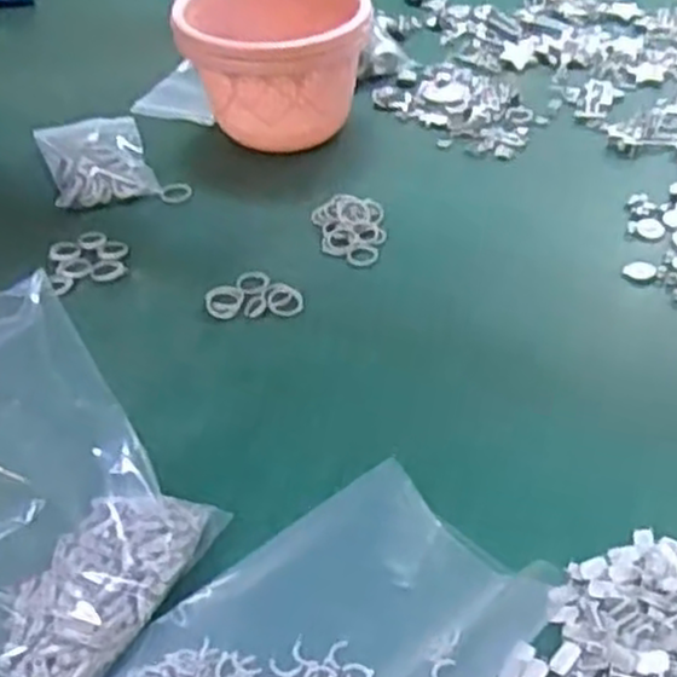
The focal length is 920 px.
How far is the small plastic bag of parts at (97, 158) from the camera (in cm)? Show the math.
Opposite edges: (47, 169), (143, 149)
Actual size ≈ 7.6 cm
Size in pixels = sqrt((143 - 47)^2 + (169 - 149)^2) = 98 px
Depth = focal length * actual size / size in pixels = 920 * 7.6 / 98 = 71.3 cm
